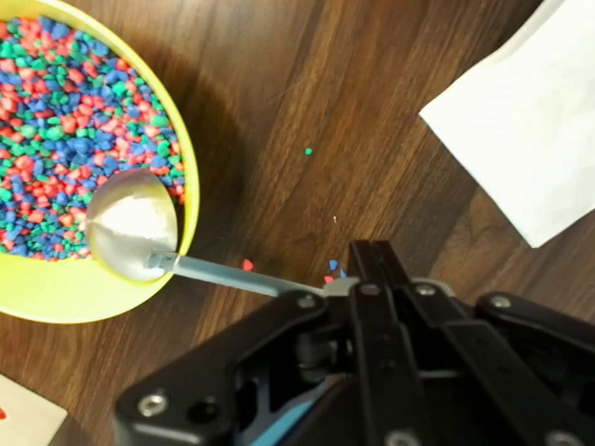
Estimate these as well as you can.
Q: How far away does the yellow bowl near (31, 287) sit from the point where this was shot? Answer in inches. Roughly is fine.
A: Approx. 11 inches
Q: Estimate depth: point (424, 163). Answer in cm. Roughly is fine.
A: Approx. 29 centimeters
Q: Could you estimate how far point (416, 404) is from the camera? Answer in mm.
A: Approx. 77 millimeters
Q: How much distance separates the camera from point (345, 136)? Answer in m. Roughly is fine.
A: Approx. 0.28 meters
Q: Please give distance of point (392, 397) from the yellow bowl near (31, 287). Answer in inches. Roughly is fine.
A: Approx. 10 inches
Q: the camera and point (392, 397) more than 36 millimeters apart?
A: Yep
